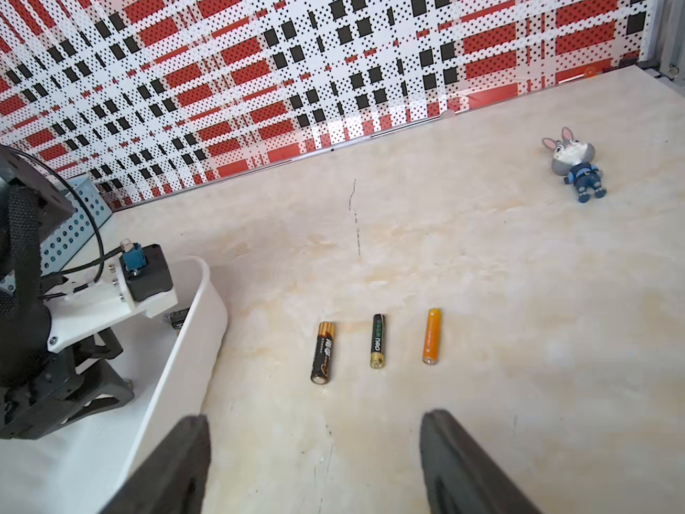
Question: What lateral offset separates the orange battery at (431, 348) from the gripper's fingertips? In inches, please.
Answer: right 3.5 in

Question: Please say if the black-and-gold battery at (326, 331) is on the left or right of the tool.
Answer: right

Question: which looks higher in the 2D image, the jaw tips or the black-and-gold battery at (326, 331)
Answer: the black-and-gold battery at (326, 331)

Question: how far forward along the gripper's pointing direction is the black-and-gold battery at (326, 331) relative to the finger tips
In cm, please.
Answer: ~18.0 cm

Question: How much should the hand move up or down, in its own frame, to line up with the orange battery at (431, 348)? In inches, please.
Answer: down 3.9 in

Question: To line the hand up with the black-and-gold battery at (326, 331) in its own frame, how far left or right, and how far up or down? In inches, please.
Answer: right 0.5 in / down 4.5 in

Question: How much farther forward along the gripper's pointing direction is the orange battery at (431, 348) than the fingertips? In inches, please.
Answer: ~5.6 in

